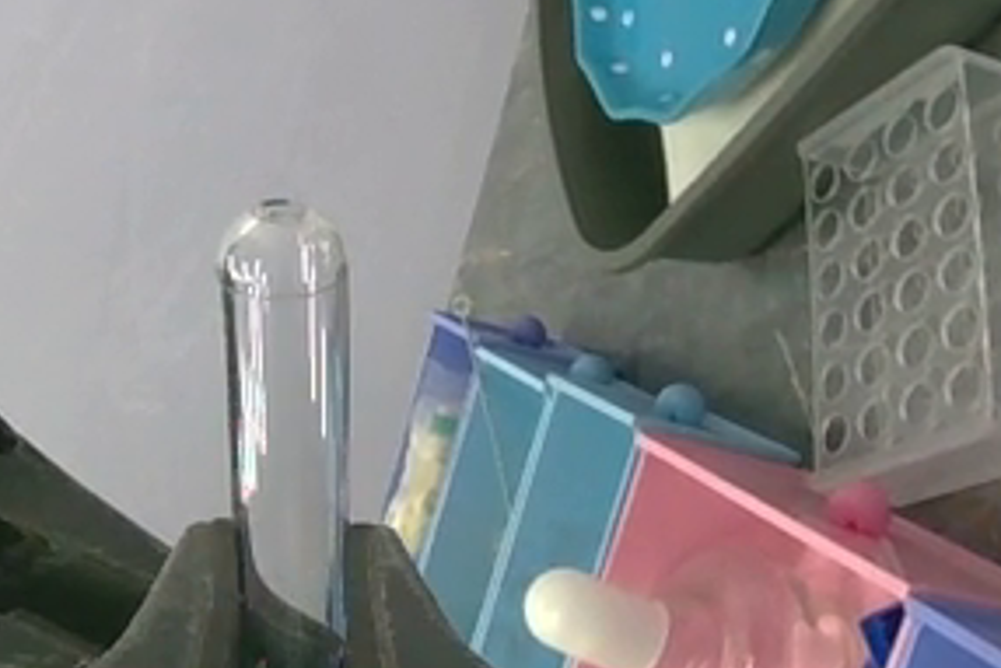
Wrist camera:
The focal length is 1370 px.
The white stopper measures 27 mm across.
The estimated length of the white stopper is 47 mm.
